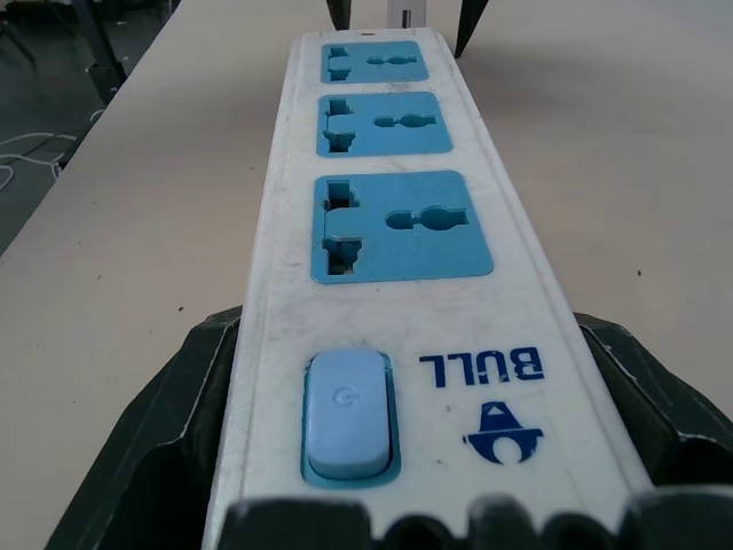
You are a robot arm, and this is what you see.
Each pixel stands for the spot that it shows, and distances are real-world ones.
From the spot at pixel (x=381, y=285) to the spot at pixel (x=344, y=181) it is 1.2 in.
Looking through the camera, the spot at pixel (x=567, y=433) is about 2.4 in away.
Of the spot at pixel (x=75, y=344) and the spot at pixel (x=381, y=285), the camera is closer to the spot at pixel (x=381, y=285).
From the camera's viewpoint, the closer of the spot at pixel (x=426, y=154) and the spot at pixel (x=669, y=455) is the spot at pixel (x=669, y=455).
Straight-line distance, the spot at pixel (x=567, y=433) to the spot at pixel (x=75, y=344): 5.0 in.
